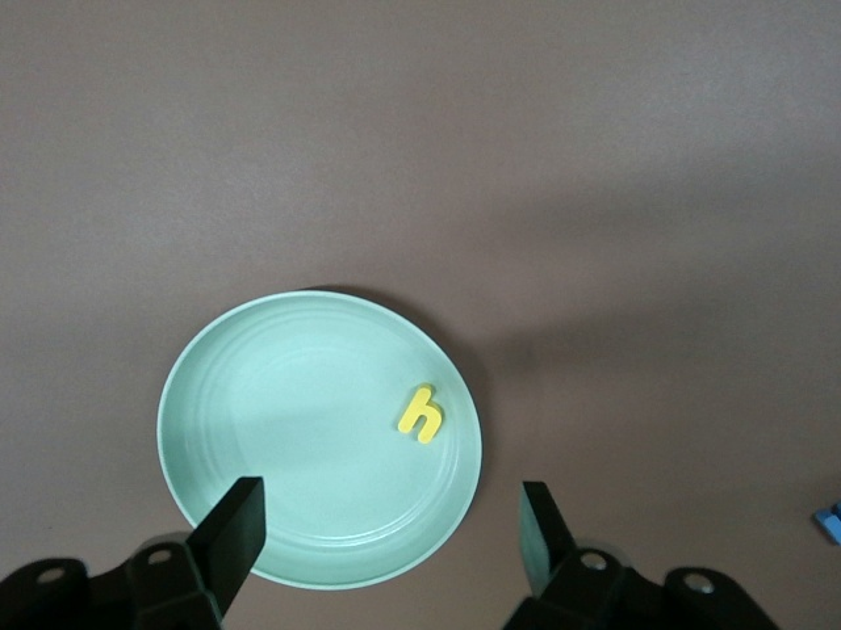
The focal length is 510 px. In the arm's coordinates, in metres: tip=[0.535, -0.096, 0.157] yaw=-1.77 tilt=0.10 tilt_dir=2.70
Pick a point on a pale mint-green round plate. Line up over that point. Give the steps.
Pale mint-green round plate: pixel (291, 393)
Where the gripper would land: (414, 372)
Offset right in the picture ≈ -0.080 m
Offset up in the picture ≈ -0.014 m
Picture right, in the arm's axes = (cos(yaw), sin(yaw)) = (cos(-1.77), sin(-1.77)) = (-0.198, -0.980)
Picture up, in the arm's axes = (-sin(yaw), cos(yaw)) = (0.980, -0.198)
Move = offset right × picture right + offset up × picture up = -0.080 × (-0.198, -0.980) + (-0.014) × (0.980, -0.198) = (0.002, 0.081) m
New position = tip + move = (0.535, -0.096) + (0.002, 0.081) = (0.537, -0.015) m
Distance to move = √(0.002² + 0.081²) = 0.081 m
Already lined up (within 0.02 m)? 0.081 ≥ 0.02, so no
